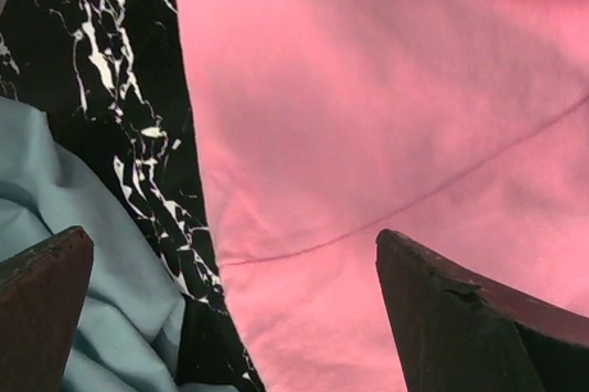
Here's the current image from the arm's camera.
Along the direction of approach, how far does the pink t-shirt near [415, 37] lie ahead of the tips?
4.8cm.

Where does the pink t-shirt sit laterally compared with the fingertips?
Right 5.5cm.

